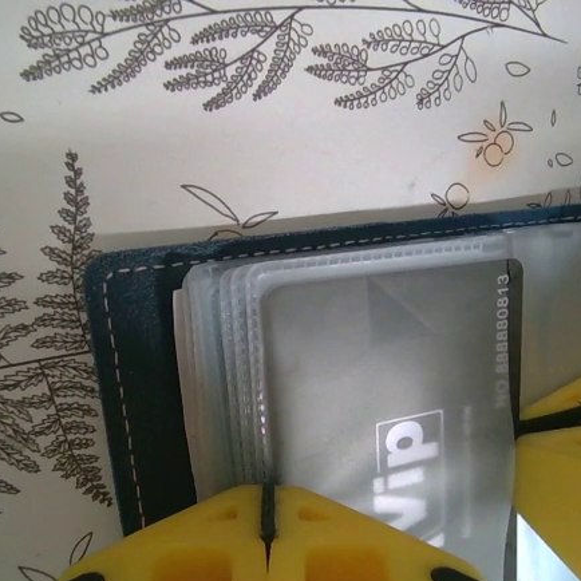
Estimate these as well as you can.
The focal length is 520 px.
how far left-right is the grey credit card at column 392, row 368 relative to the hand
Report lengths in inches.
Something like 1.0 inches to the right.

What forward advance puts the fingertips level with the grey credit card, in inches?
0.7 inches in the pointing direction.

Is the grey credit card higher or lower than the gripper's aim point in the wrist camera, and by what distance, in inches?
Looks like 0.8 inches up.

